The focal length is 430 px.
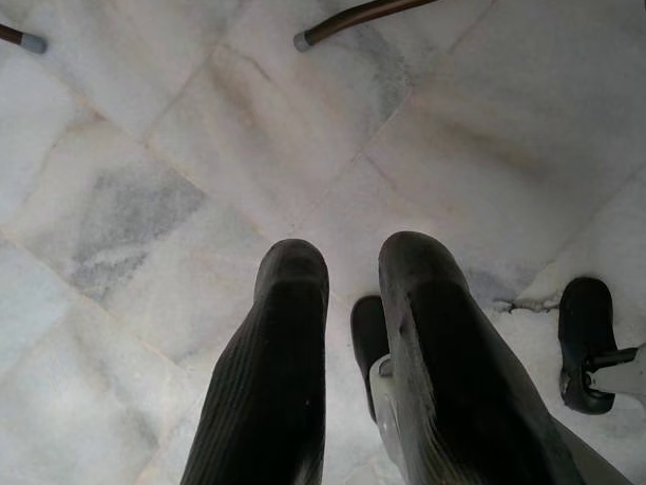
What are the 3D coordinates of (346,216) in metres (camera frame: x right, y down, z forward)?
(0.036, -0.040, 0.654)

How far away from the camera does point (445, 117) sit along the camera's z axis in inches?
25.27

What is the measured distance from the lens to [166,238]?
672mm

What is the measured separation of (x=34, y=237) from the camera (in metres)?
0.689

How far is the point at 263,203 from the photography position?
661mm

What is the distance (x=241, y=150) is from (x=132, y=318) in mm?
315

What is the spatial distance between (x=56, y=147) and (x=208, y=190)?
258mm

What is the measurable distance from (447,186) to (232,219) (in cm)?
32.9

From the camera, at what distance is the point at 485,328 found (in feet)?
0.241

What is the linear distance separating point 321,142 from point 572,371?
19.38 inches

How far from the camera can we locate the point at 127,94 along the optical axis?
671 mm

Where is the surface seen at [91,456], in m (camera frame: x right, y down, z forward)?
(-0.372, 0.344, 0.691)

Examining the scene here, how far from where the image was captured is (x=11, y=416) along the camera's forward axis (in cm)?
70.1

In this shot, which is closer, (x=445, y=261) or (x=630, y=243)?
(x=445, y=261)

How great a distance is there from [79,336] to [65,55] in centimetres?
44.7

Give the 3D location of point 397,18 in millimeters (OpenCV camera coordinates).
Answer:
(112, -337, 642)

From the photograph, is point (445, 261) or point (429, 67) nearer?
point (445, 261)

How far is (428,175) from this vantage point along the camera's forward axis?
64.5cm

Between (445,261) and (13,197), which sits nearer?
(445,261)

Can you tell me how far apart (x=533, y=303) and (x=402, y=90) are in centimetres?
37.4

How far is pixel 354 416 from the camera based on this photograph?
658 millimetres
